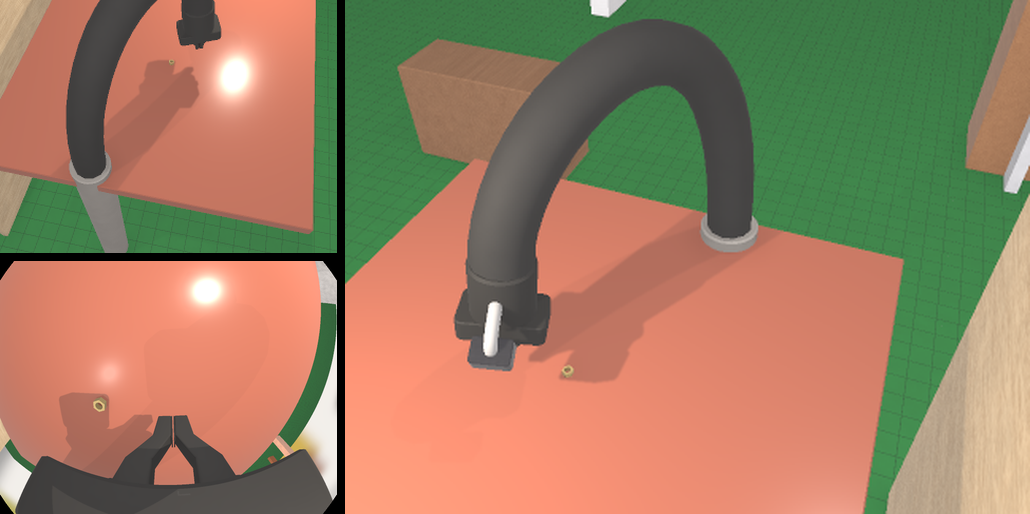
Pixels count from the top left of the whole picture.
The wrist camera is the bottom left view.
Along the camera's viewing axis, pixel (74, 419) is 12.3 centimeters out.
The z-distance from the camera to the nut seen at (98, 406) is 11.7 centimeters.
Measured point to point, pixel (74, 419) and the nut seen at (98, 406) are 4.9 centimeters apart.
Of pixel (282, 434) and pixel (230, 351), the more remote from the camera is pixel (282, 434).
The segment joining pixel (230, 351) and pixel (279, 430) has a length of 26.0 centimeters.
